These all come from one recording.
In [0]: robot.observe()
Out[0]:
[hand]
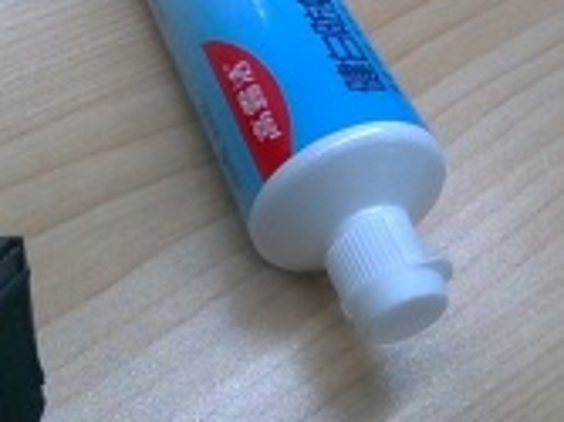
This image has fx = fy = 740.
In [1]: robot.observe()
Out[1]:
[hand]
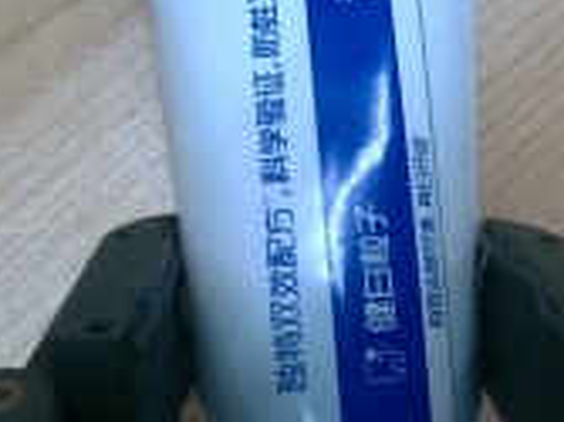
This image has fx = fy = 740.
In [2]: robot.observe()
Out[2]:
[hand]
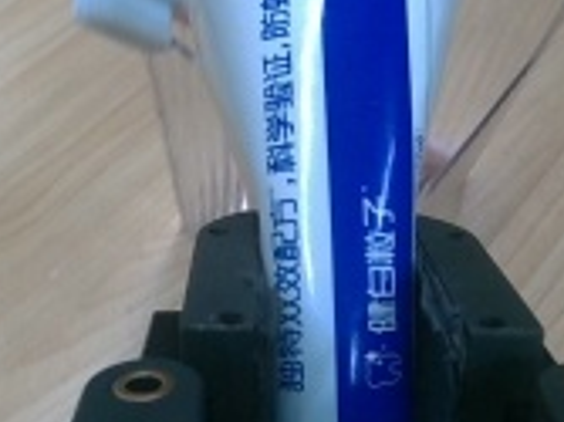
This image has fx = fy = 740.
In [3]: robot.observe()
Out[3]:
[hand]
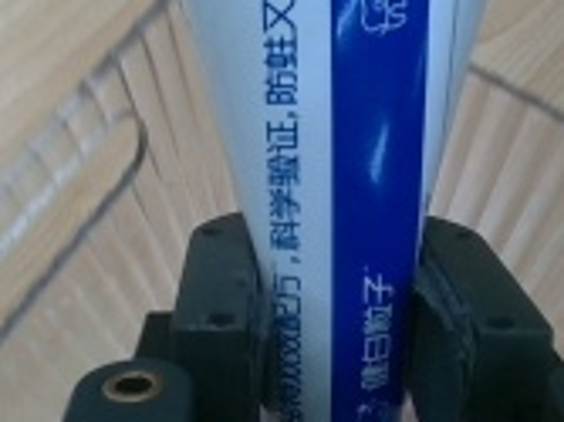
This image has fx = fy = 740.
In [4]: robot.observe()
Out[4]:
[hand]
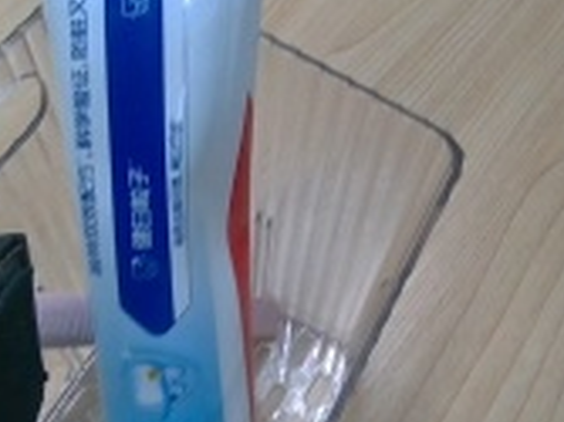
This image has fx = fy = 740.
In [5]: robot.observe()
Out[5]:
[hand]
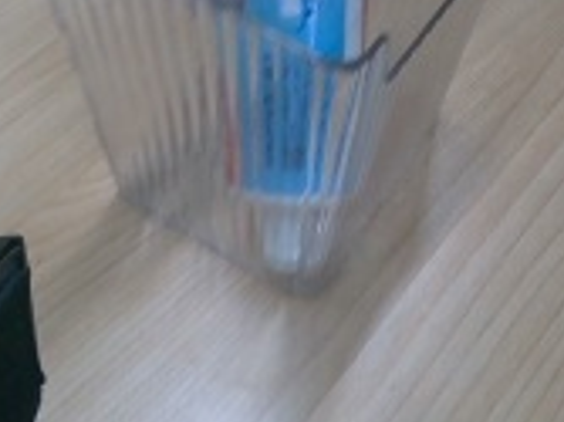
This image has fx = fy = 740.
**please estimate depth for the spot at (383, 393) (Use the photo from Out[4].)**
around 23.1 cm

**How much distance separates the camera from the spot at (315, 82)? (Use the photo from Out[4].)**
around 16.5 cm

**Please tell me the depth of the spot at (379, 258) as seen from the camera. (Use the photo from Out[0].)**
around 12.1 cm

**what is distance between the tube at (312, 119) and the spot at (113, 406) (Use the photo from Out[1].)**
around 3.5 cm

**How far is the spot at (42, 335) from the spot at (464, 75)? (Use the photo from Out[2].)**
around 18.8 cm

